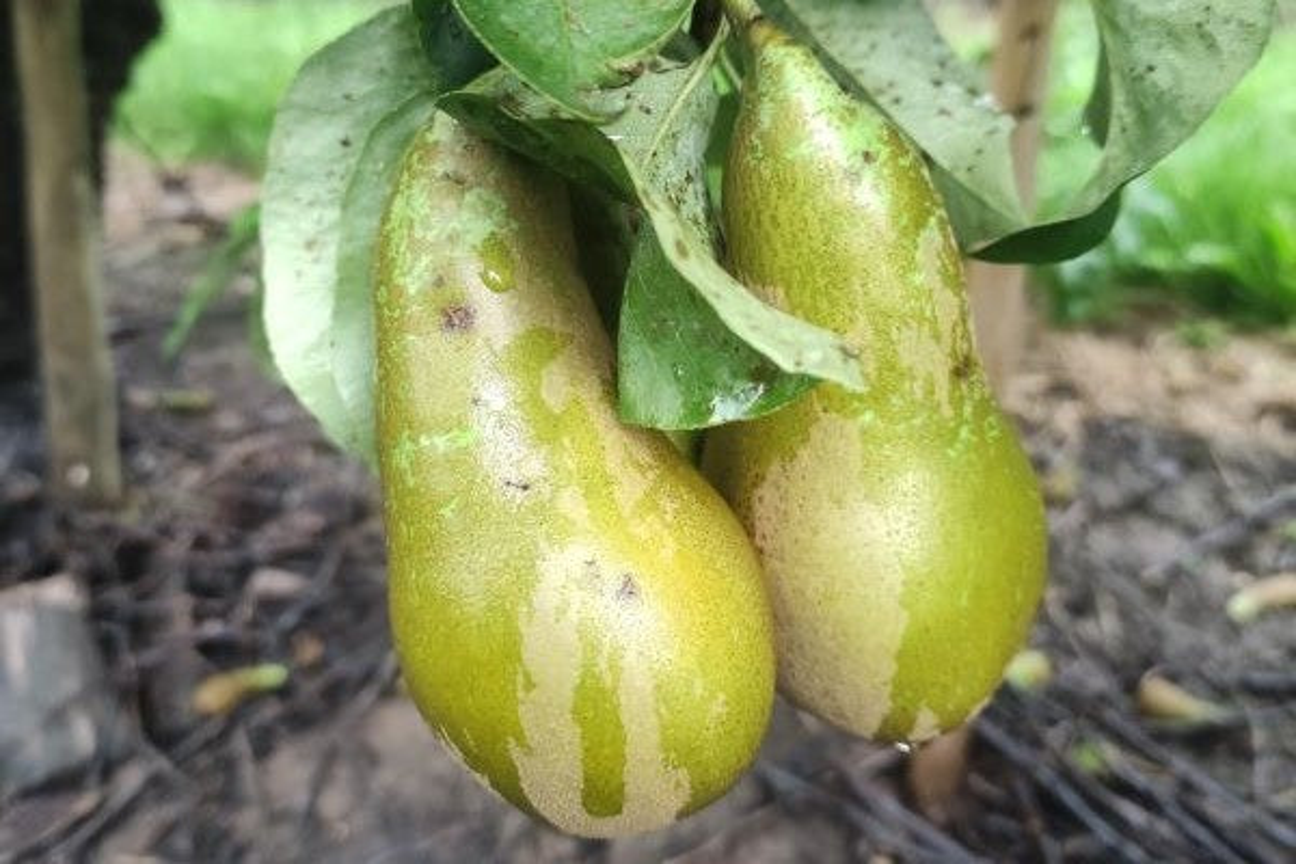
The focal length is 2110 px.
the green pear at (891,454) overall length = 122 mm
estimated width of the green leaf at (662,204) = 38 mm
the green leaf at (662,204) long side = 76 mm
